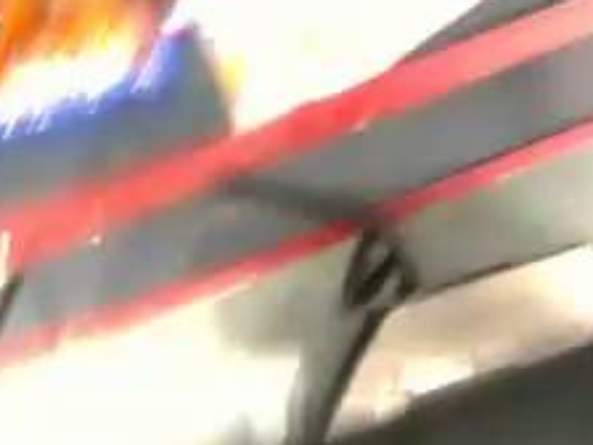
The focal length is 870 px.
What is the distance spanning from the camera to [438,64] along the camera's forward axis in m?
0.665

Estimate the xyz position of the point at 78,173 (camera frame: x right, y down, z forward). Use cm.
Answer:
(-15.3, -3.4, 60.1)

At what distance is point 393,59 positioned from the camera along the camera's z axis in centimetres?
64.5

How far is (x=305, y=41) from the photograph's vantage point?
623 millimetres

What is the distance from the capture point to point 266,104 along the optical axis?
62.4cm

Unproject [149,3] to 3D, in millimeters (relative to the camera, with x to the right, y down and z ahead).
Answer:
(-104, -155, 602)

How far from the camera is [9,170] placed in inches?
23.39

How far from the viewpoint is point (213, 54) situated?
61.7 cm

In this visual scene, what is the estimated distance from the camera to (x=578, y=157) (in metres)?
1.160

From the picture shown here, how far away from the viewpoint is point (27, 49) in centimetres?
58.3

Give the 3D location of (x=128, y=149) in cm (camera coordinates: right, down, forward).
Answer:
(-11.8, -5.2, 60.7)

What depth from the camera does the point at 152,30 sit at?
1.966ft
